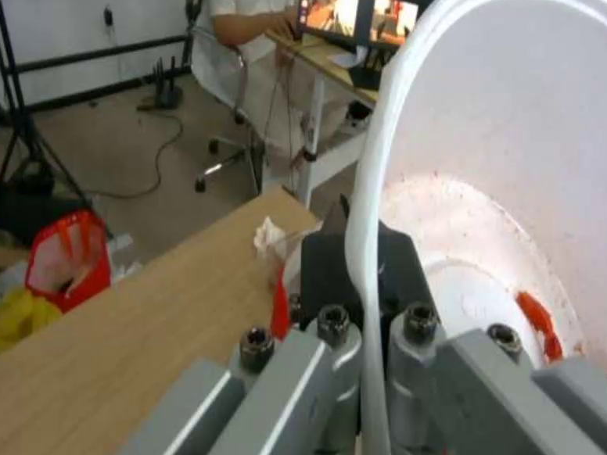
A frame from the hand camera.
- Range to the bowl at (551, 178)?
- It's about 215 mm away.
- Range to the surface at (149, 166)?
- It's about 2331 mm away.
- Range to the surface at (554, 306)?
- It's about 215 mm away.
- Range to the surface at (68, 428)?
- It's about 489 mm away.
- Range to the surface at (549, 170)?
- It's about 214 mm away.
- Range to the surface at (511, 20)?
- It's about 177 mm away.
